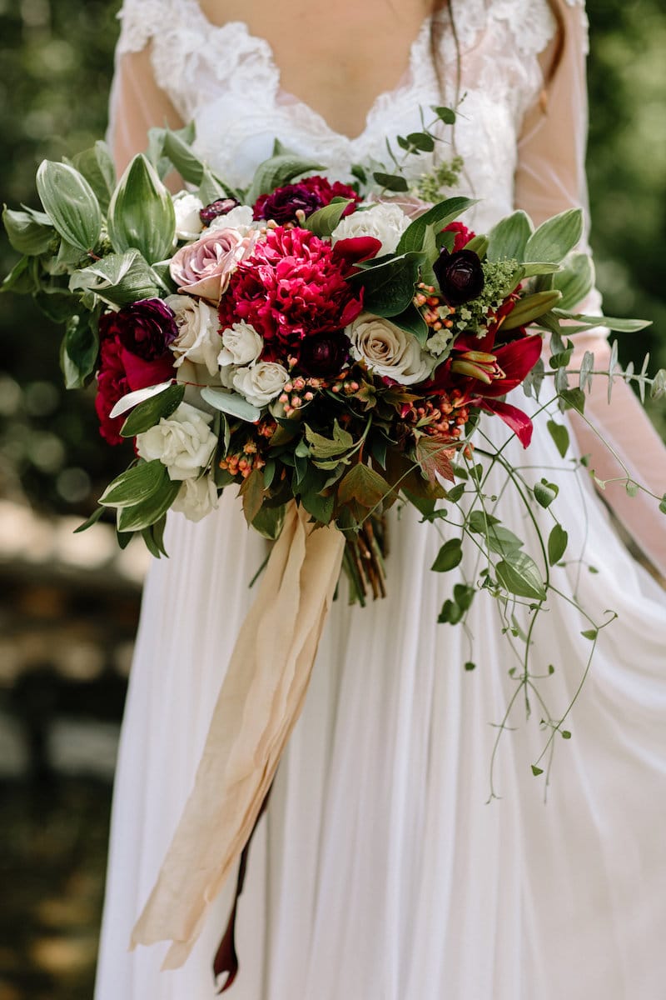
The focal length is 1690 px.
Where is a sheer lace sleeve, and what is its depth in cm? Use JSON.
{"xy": [136, 100], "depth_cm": 160.3}
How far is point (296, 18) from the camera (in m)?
1.553
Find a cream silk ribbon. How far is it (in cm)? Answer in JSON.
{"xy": [246, 731], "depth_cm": 129.7}
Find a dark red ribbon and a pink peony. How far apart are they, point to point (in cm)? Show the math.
Dark red ribbon: pixel (229, 937), depth: about 135.1 cm
Pink peony: pixel (290, 288), depth: about 116.4 cm
Offset in the image plane: about 49.8 cm
Depth offset = 135.1 - 116.4 = 18.7 cm
Total distance = sqrt(offset in the image plane^2 + depth offset^2) = sqrt(49.8^2 + 18.7^2) = 53.2 cm
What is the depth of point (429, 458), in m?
1.171
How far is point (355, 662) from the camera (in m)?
1.397
